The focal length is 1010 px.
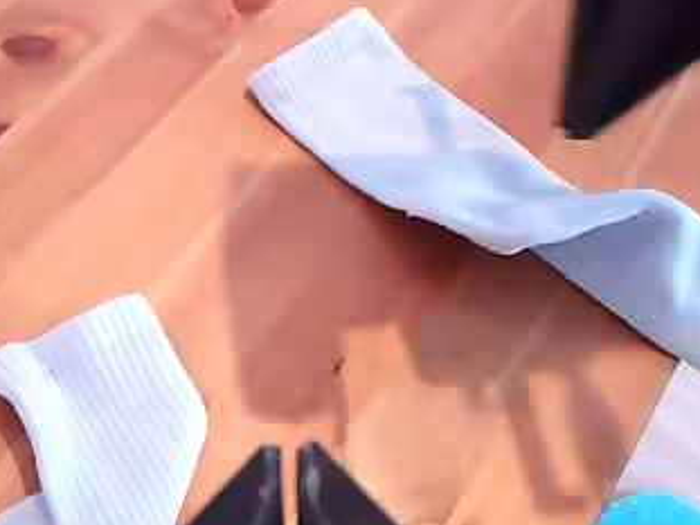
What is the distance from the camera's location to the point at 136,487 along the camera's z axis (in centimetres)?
32.6

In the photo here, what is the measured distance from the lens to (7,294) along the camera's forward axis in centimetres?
36.9

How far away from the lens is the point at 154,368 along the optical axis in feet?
1.151

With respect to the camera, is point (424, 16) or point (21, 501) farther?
point (424, 16)

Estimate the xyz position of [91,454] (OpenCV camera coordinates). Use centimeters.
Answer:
(-8.5, 6.3, 33.0)

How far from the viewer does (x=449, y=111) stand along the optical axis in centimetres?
43.5

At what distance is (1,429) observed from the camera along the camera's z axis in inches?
13.50

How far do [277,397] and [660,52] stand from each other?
0.558 feet

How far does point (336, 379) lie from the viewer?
1.224 ft

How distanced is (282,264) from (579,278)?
116 mm

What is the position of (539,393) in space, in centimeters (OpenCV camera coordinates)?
(6.9, 4.8, 38.3)

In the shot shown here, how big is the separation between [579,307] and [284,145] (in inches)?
5.30

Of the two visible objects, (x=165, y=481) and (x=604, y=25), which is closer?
(x=604, y=25)

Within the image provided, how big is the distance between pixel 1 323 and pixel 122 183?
0.076m

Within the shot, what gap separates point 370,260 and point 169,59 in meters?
0.128

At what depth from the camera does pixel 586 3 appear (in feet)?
1.005

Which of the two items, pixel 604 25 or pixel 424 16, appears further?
pixel 424 16

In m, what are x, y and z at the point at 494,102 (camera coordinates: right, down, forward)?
(0.063, -0.070, 0.453)

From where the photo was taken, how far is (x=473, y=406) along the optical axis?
376 mm

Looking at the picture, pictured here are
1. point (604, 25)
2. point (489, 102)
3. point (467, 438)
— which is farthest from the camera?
point (489, 102)

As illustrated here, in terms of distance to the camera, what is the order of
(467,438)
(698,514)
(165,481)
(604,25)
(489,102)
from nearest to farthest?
(604,25)
(165,481)
(467,438)
(489,102)
(698,514)

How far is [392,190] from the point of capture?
412mm

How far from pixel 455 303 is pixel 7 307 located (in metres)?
0.170
